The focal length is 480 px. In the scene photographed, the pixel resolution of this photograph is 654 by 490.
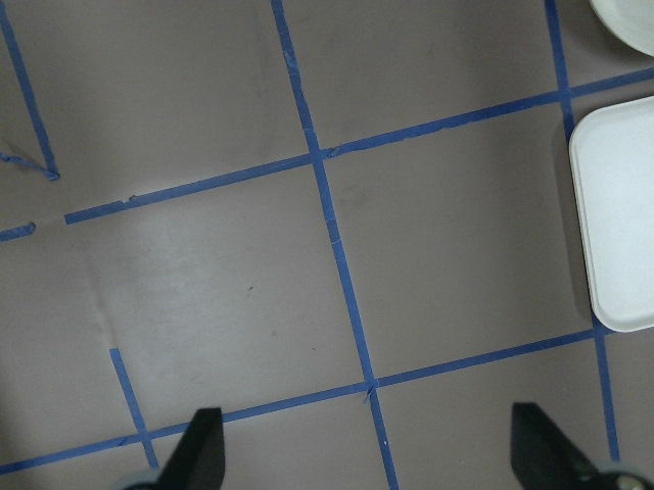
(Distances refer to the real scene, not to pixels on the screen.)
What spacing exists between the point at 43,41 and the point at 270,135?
22.1 centimetres

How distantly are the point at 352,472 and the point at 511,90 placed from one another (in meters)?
0.422

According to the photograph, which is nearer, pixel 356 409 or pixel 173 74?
pixel 173 74

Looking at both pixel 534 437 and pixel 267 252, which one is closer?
pixel 534 437

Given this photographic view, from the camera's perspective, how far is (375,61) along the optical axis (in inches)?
17.10

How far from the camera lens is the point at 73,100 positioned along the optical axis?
0.439 meters

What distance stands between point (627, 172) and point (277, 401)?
415 mm

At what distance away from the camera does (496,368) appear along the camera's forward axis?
0.492 meters

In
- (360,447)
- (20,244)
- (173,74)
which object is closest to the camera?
(173,74)

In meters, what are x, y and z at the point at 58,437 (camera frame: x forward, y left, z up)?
(0.504, 0.288, -0.205)

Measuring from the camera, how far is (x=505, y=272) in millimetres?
473

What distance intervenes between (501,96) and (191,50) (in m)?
0.287

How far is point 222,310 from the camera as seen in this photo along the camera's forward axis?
47.8 cm

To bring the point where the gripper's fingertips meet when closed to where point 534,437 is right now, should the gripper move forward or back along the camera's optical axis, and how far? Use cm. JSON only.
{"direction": "back", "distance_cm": 3.1}

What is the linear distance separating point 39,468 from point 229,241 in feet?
1.086

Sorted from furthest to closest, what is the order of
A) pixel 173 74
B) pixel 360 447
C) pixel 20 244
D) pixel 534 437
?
pixel 360 447, pixel 20 244, pixel 173 74, pixel 534 437

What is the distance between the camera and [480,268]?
1.549ft

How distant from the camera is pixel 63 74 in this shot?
1.426 feet

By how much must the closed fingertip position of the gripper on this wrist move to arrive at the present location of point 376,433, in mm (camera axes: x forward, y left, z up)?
(345, -39, -143)

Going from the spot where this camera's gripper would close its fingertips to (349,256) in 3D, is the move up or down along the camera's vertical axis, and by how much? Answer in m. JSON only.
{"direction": "up", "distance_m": 0.046}

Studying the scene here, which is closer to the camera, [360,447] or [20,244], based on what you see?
[20,244]

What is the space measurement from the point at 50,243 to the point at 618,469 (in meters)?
0.639

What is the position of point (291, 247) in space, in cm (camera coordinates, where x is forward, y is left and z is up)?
(46.7, 3.7, -0.2)

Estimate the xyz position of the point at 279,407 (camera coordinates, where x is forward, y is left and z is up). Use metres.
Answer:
(0.499, 0.052, -0.171)

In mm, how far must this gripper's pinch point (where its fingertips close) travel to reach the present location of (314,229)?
313

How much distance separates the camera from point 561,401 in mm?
500

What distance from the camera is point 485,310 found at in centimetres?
48.0
